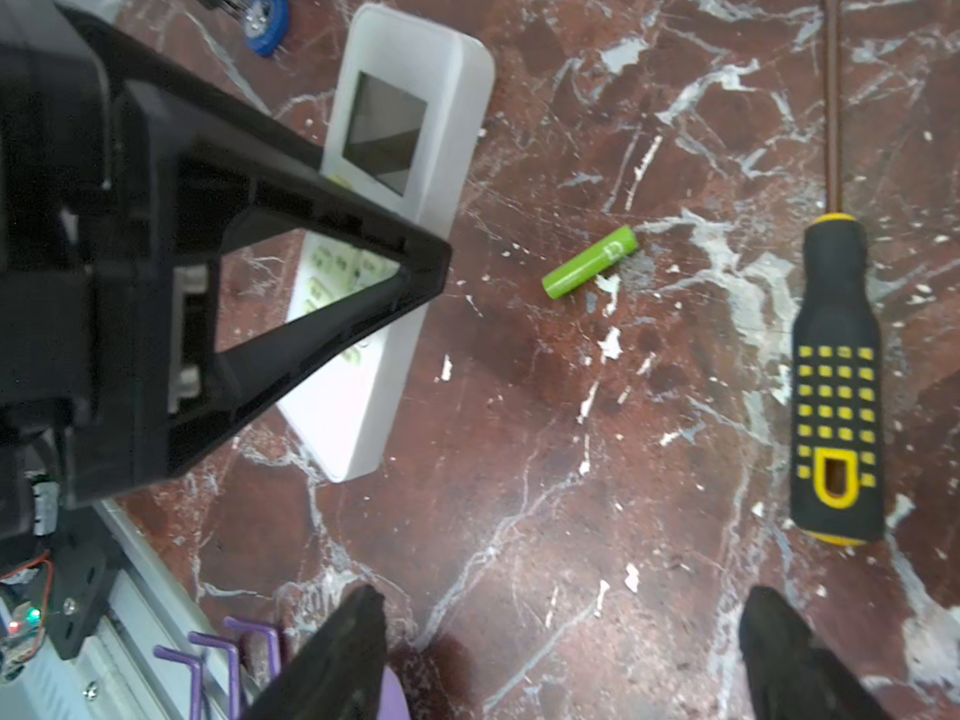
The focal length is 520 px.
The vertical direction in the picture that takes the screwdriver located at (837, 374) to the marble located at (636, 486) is down.
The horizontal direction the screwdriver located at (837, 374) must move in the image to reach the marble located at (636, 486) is left.
